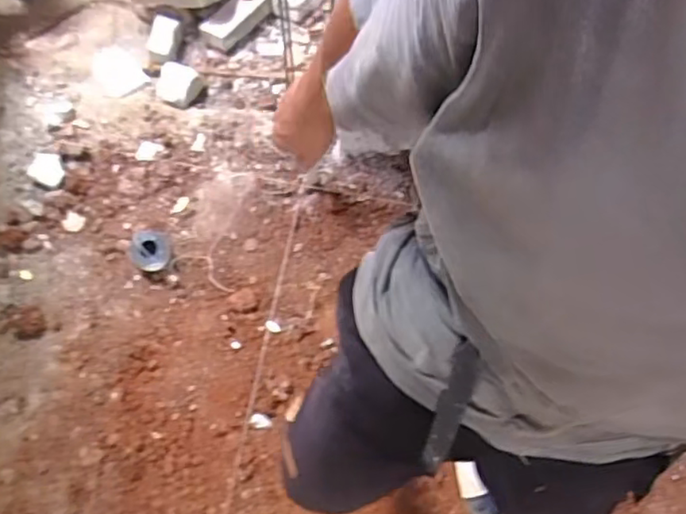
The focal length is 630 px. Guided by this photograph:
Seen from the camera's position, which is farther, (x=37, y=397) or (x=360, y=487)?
(x=37, y=397)

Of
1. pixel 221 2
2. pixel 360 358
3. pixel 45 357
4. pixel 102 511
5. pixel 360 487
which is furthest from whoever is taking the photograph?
pixel 221 2

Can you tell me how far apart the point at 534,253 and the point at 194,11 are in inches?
66.77

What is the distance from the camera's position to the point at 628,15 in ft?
0.60

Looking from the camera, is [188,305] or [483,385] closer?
[483,385]

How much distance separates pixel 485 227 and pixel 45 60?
69.82 inches

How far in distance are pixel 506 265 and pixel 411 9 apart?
0.12 meters

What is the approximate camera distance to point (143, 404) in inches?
52.22

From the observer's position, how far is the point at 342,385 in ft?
2.04

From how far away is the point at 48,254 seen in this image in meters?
1.50

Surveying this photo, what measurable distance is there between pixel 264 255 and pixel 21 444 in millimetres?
648

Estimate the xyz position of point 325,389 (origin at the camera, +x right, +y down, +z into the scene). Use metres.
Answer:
(-0.019, 0.140, 0.668)

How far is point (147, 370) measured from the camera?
136.4 centimetres

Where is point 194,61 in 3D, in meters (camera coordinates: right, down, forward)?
(-0.414, -0.544, 1.749)

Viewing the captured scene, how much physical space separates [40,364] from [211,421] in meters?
0.40

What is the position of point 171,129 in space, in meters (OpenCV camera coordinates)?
(-0.443, -0.330, 1.629)

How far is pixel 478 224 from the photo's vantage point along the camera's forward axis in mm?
283

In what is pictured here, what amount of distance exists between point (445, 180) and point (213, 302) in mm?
1209

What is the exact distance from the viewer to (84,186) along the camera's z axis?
1554 millimetres

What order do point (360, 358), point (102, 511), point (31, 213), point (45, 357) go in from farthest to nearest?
point (31, 213), point (45, 357), point (102, 511), point (360, 358)

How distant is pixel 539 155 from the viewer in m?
0.23

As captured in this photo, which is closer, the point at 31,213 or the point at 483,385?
the point at 483,385

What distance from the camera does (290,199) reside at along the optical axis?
5.014ft
